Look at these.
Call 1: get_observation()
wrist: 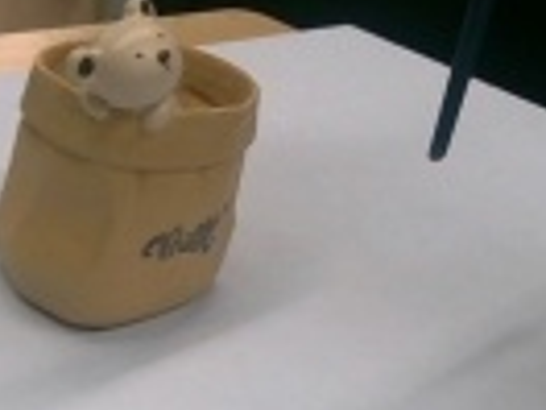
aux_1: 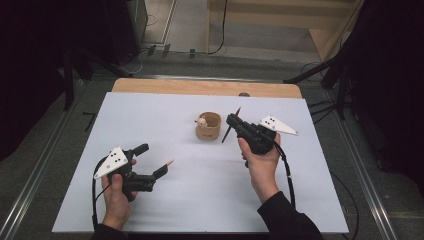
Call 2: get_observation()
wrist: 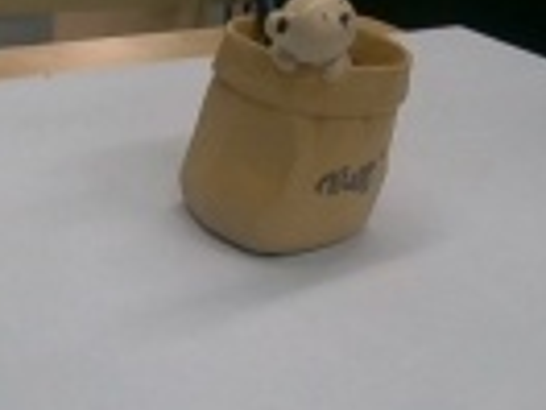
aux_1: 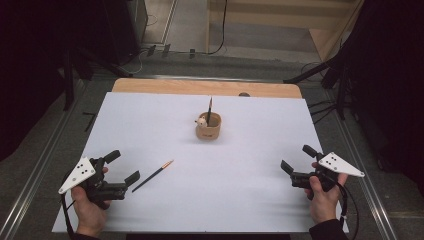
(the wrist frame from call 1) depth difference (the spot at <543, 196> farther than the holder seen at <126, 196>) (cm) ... 21.3
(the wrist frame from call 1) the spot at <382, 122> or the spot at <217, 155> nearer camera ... spot at <217, 155>
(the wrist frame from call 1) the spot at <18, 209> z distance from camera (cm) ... 29.0
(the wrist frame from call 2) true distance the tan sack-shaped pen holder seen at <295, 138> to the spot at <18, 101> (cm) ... 18.3
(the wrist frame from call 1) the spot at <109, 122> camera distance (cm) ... 26.3
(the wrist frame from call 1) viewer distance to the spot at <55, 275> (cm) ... 28.3
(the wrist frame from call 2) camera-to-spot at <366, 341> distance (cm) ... 31.4
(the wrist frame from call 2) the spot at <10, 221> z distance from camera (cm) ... 34.2
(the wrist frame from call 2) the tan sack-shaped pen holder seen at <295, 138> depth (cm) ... 33.3
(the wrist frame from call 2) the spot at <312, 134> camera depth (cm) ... 33.4
